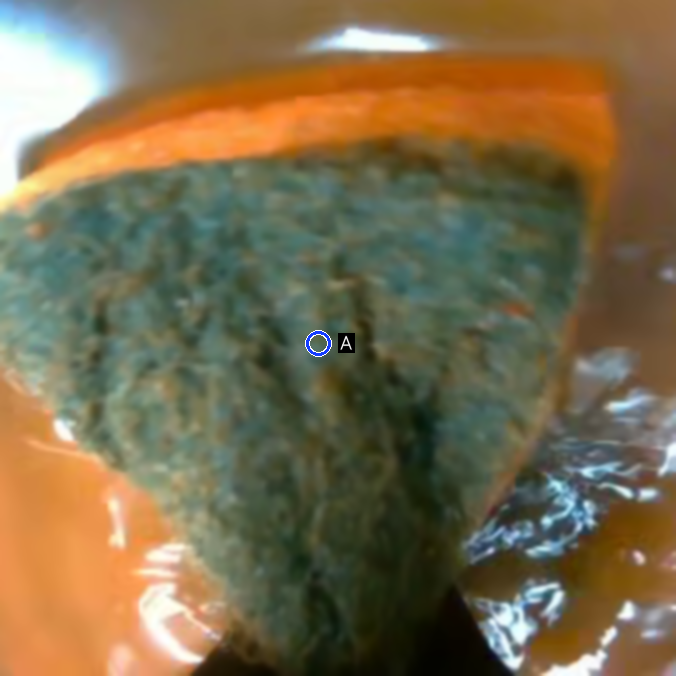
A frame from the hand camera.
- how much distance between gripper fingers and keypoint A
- 0.037 m
